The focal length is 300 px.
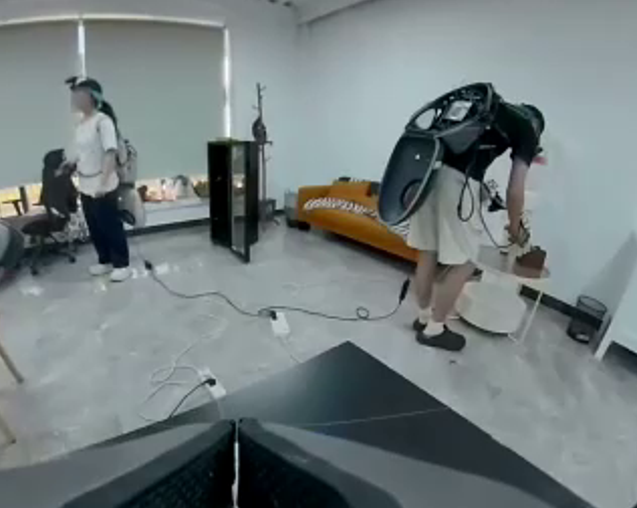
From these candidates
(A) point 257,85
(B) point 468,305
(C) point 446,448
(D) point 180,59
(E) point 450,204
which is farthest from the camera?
(A) point 257,85

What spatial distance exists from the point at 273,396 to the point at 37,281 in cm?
266.8

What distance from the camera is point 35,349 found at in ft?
3.827

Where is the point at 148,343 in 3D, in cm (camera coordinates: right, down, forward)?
(-91.2, 49.6, 143.8)

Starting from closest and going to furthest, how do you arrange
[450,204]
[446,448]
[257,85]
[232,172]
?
1. [446,448]
2. [450,204]
3. [232,172]
4. [257,85]

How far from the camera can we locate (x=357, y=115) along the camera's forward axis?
351.2 cm

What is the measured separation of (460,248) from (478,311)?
744 mm

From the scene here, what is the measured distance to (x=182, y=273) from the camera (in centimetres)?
229.3

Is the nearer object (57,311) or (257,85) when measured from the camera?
(57,311)

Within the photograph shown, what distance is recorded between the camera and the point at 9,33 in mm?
1639

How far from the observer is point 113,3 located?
221.4cm

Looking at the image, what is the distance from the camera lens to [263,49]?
11.375 feet

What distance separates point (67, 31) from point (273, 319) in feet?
11.492

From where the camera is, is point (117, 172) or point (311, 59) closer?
point (117, 172)

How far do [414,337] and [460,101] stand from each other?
129.1 cm

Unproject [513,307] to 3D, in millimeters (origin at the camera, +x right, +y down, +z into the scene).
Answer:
(1345, 344, 2004)

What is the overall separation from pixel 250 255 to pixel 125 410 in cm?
190.7

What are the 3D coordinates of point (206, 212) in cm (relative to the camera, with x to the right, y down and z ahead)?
(-137.6, -53.2, 360.3)

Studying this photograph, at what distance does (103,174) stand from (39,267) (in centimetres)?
126.6

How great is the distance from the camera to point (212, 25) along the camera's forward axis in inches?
118.34

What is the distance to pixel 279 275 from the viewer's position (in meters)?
2.440

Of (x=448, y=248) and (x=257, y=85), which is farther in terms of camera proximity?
(x=257, y=85)

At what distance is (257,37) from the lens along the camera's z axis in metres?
3.371
